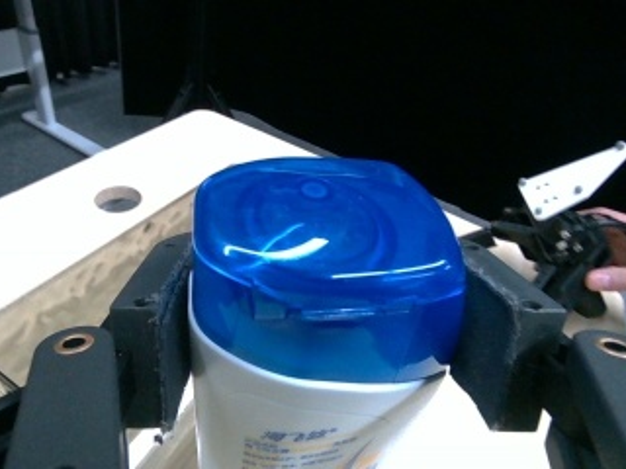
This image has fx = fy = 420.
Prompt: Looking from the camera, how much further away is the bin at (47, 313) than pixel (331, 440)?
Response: About 183mm.

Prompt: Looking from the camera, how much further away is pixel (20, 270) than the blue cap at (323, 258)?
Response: About 275mm.

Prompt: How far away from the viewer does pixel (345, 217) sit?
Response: Roughly 80mm.

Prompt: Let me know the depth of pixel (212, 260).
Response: Approximately 69mm.

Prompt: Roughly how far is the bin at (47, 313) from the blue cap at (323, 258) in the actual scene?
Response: Around 266mm, point to point.

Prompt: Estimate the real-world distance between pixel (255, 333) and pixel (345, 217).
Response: It comes to 27mm.

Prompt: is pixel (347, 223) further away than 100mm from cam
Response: No.

